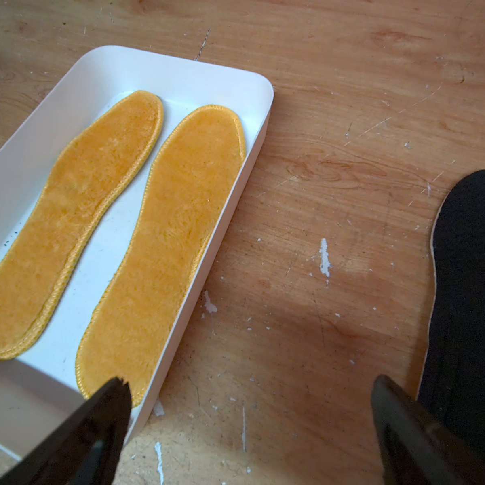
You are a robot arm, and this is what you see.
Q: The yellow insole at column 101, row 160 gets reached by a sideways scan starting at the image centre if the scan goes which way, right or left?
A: Left
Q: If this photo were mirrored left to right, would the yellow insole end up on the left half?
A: No
